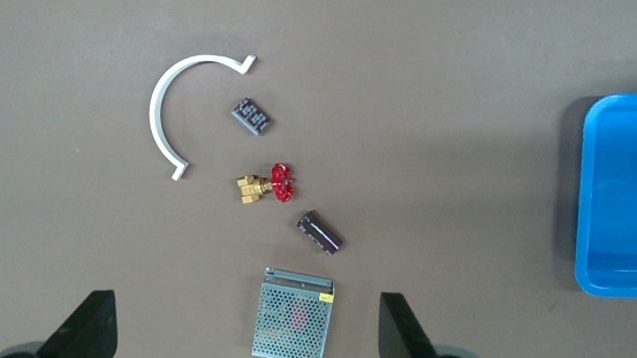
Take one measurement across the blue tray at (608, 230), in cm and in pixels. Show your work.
Physical span ~ 25.9 cm
Edge pixels: (607, 97), (607, 296)
Span in the image = 296 - 97 = 199 px
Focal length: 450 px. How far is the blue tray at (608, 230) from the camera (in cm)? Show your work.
Distance from the camera = focal length * physical span / span in the image = 450 * 25.9 / 199 = 58.6 cm
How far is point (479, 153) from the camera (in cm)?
59.8
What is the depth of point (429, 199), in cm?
61.1
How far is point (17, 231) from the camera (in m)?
0.669
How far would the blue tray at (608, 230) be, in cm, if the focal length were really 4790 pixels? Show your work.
Distance from the camera = focal length * physical span / span in the image = 4790 * 25.9 / 199 = 623.4 cm
